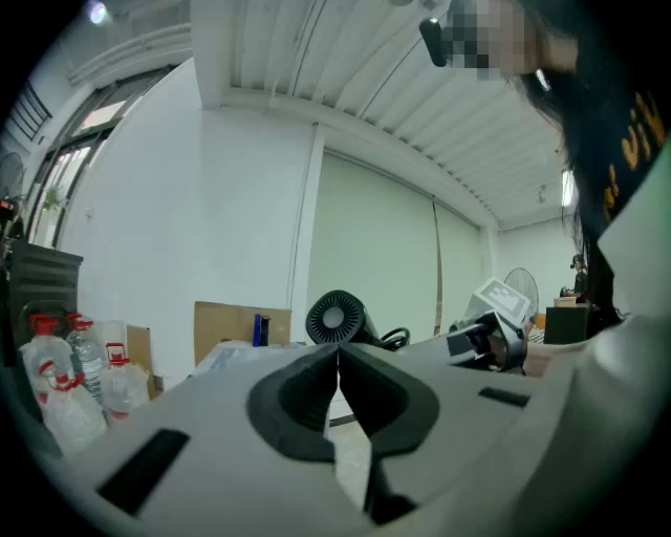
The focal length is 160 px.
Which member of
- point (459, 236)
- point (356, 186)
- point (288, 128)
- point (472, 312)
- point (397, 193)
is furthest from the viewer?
point (459, 236)

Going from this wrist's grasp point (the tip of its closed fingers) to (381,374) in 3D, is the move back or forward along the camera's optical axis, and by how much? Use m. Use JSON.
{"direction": "back", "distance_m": 0.043}

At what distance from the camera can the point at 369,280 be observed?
1441 millimetres

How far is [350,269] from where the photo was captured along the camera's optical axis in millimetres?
1378

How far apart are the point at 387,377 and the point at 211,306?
106.9 cm

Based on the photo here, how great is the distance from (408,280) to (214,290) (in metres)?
1.74

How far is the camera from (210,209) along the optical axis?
841 millimetres

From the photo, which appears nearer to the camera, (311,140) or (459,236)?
(311,140)

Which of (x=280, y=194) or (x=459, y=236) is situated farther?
(x=459, y=236)

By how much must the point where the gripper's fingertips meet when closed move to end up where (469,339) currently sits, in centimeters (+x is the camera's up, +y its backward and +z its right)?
(-1.2, -0.2, 11.2)

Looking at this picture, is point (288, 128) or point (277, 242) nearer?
point (277, 242)

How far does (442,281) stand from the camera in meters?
1.92

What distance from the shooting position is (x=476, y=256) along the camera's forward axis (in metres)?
2.51

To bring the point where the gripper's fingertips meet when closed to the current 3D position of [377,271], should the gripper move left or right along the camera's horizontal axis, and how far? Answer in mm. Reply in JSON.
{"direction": "right", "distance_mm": 384}

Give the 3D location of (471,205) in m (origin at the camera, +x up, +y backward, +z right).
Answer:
(1.106, -2.205, 2.378)

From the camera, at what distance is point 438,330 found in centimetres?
181.2

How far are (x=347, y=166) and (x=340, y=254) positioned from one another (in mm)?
975

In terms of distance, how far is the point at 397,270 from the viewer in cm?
159.6

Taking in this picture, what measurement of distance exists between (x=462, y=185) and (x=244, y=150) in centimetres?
303.8

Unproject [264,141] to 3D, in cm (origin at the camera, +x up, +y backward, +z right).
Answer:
(103.8, -102.9, -59.4)

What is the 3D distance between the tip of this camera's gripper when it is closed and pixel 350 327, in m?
0.05

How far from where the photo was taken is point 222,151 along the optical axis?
0.89m

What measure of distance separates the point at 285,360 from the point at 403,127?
2.19 metres

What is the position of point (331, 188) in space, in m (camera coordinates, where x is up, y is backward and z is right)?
(0.745, -1.398, -0.050)

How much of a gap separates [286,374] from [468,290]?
10.319 feet

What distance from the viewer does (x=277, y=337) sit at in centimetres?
88.5

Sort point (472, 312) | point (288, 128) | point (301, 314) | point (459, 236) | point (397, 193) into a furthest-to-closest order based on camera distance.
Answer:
point (459, 236), point (397, 193), point (288, 128), point (301, 314), point (472, 312)
